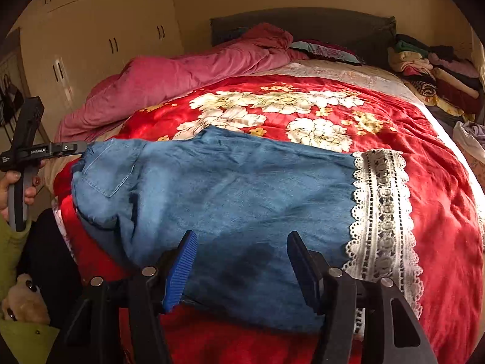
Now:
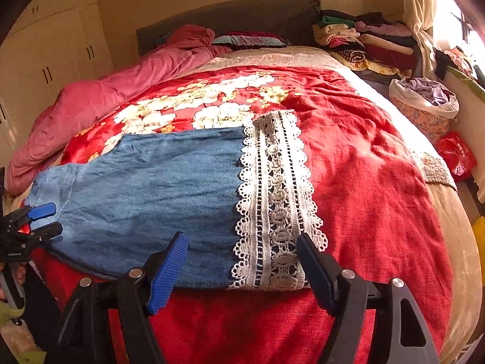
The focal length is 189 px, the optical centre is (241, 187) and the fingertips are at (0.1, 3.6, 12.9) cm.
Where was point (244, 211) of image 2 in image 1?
[352, 254]
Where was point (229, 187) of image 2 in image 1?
[342, 222]
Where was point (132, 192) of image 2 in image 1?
[223, 200]
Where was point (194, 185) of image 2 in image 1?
[302, 209]
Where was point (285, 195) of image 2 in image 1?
[394, 243]
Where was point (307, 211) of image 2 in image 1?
[409, 262]
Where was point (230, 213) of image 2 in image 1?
[338, 252]
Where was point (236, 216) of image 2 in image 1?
[344, 258]
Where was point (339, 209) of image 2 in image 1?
[428, 268]
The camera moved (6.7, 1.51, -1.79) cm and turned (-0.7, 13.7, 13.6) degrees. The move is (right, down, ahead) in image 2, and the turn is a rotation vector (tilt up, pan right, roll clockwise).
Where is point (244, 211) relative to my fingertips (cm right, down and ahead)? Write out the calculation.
Same point in image 1: (352, 254)
Lens distortion: too large to triangulate
Depth by eye ≈ 15.9 cm
Right of the camera = (x - centre x) · depth / focal length = (244 - 241) · 15.9 / 189 = 0.3 cm
Down from the camera = (y - centre y) · depth / focal length = (211 - 187) · 15.9 / 189 = 2.0 cm
Offset = (right, down, depth) - fingertips = (0.3, 2.0, 15.9) - (0.1, 3.6, 12.9) = (0.2, -1.6, 3.0) cm
Is that point where the fingertips would close? no
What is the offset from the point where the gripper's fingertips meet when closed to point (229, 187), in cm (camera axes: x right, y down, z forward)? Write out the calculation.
Same point in image 1: (342, 222)
Lens distortion: too large to triangulate
Depth by eye ≈ 17.8 cm
Right of the camera = (x - centre x) · depth / focal length = (229 - 241) · 17.8 / 189 = -1.1 cm
Down from the camera = (y - centre y) · depth / focal length = (187 - 187) · 17.8 / 189 = 0.0 cm
Offset = (right, down, depth) - fingertips = (-1.1, 0.0, 17.8) - (0.1, 3.6, 12.9) = (-1.2, -3.6, 4.9) cm
Is that point where the fingertips would close? no
